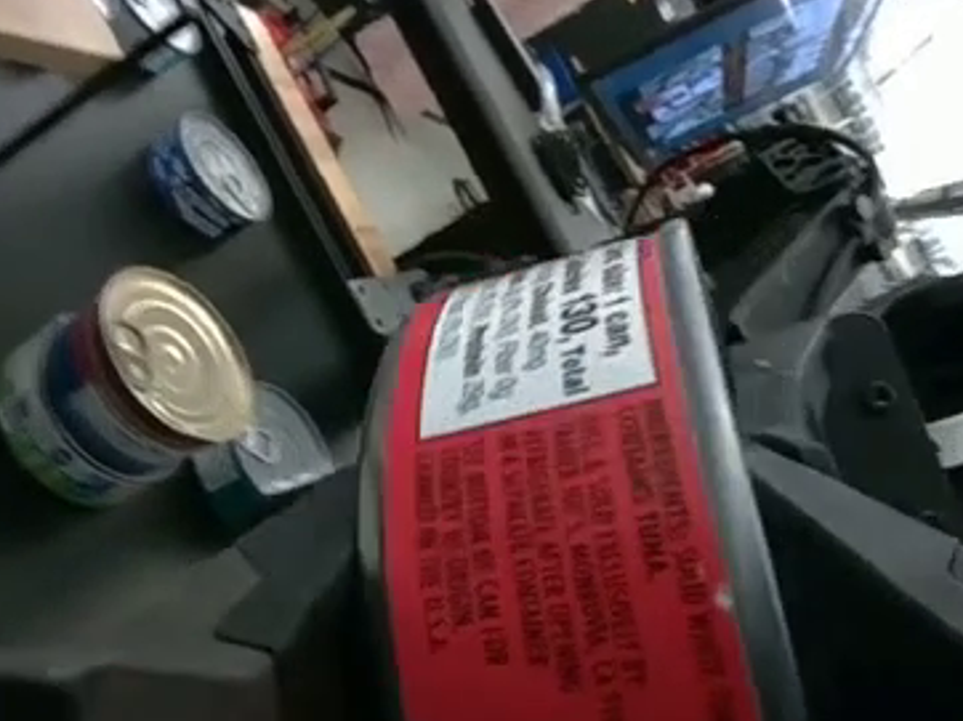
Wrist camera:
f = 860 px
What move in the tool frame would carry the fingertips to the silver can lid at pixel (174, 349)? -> left 15.1cm, down 8.6cm and forward 25.6cm
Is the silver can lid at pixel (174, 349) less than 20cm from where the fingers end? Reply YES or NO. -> NO
